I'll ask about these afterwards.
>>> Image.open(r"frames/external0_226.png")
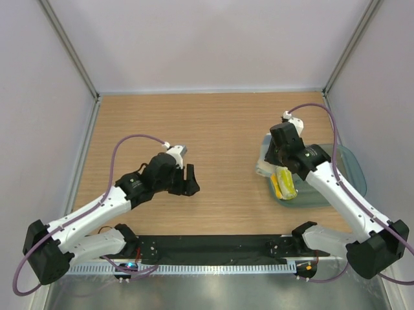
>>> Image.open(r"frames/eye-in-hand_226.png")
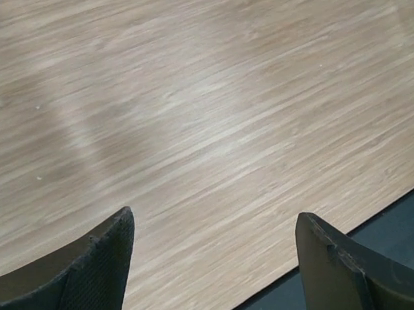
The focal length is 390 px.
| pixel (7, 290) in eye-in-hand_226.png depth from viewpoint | 7.3 cm |
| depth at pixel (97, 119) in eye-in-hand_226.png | 25.1 cm |
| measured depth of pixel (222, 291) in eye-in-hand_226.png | 30.1 cm |
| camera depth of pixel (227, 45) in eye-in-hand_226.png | 27.9 cm |
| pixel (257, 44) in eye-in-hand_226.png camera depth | 28.8 cm |
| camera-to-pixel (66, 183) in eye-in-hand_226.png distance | 24.8 cm |
